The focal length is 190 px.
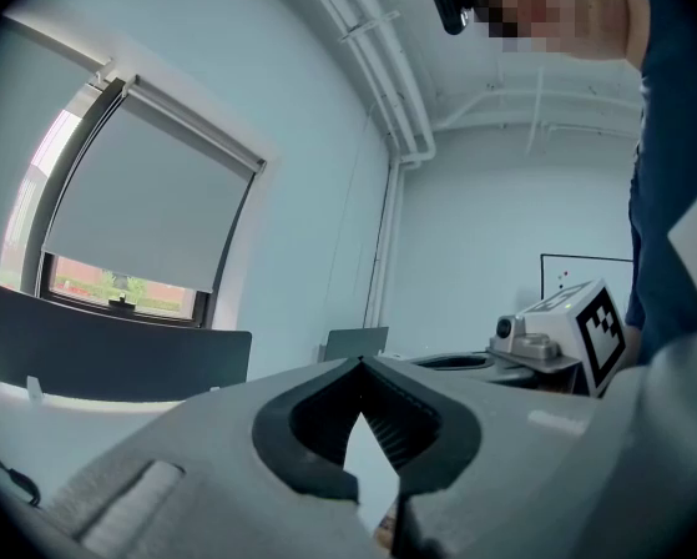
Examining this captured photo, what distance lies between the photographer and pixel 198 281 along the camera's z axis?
2.298 feet

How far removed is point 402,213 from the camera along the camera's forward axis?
1.877 metres

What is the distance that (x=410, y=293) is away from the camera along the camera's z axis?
167.5 centimetres

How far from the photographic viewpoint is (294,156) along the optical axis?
811 mm

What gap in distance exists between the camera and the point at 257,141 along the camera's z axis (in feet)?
2.272

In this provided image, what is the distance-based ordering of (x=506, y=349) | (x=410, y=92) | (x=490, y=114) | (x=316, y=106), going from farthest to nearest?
1. (x=490, y=114)
2. (x=410, y=92)
3. (x=316, y=106)
4. (x=506, y=349)

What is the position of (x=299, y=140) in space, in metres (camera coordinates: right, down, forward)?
(-0.264, -0.712, 0.818)

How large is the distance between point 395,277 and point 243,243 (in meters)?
1.376

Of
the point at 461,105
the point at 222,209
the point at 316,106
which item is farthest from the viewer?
the point at 461,105

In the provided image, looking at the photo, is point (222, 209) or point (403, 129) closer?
point (222, 209)

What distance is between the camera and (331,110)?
0.962 m

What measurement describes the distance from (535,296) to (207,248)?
224.7 cm

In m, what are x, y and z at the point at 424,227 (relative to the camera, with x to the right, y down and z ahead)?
(0.758, -0.516, 1.739)

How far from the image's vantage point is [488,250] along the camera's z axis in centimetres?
142.0

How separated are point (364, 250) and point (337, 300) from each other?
1.560ft

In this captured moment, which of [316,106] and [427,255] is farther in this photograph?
[427,255]

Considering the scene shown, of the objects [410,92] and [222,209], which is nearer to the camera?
[222,209]

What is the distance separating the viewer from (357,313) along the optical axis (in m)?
1.406

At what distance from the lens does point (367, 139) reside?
4.384 ft

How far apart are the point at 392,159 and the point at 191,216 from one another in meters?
1.862

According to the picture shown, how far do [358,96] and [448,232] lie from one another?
1484 mm

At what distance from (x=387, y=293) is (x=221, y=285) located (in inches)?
49.40

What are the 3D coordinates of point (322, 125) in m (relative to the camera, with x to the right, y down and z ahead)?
(-0.175, -0.923, 0.927)
